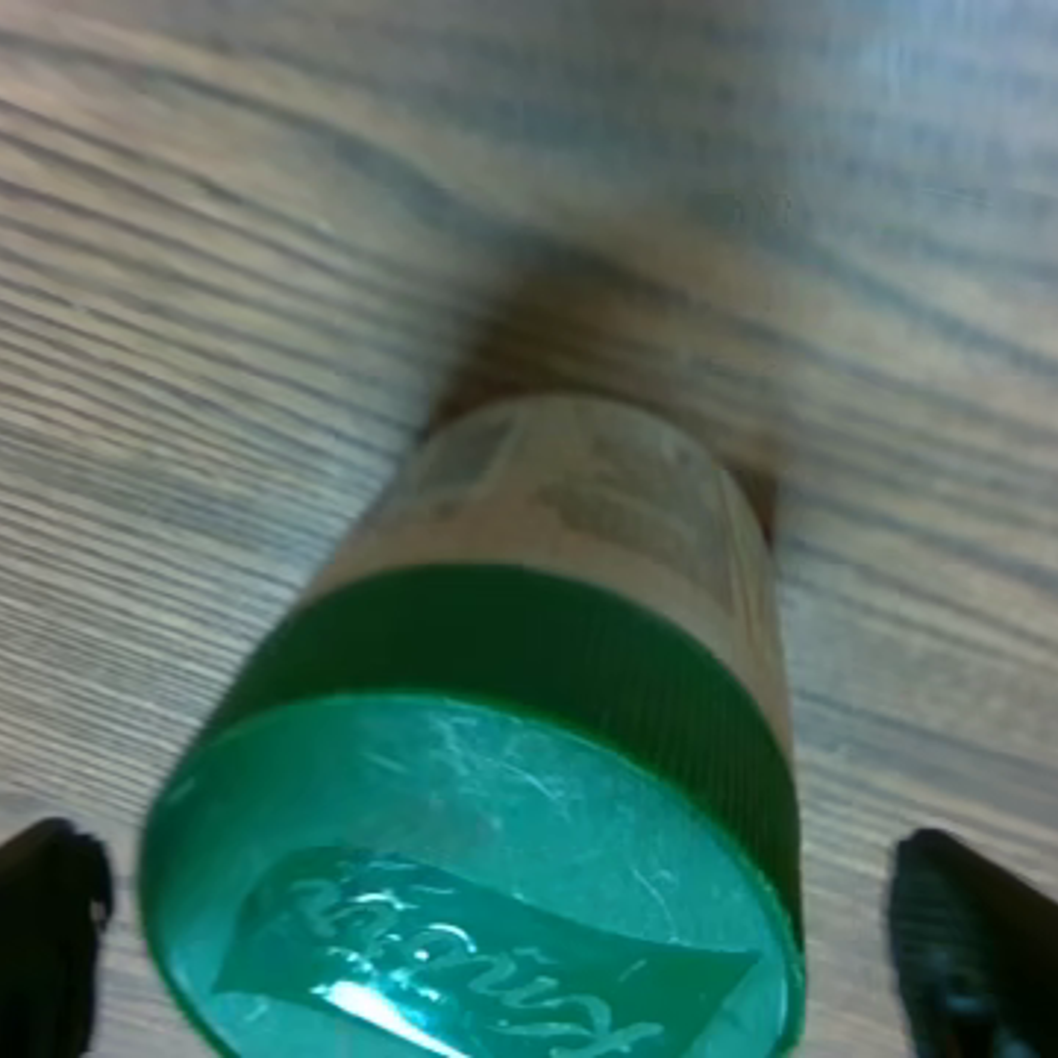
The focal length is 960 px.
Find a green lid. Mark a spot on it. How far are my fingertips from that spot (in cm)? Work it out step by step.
Where the fingertips would meet: pixel (512, 875), depth ≈ 9.5 cm
Green lid: pixel (468, 865), depth ≈ 8.0 cm
Ahead = object depth - fingertip depth = 8.0 - 9.5 = -1.5 cm
Right of the fingertips ≈ -0.4 cm
Down from the fingertips ≈ -0.6 cm
Straight-line distance = sqrt(ahead^2 + right^2 + down^2) = sqrt((-1.5)^2 + (-0.4)^2 + (-0.6)^2) = 1.7 cm
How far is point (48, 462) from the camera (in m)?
0.176
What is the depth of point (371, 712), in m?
0.077
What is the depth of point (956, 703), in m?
0.163
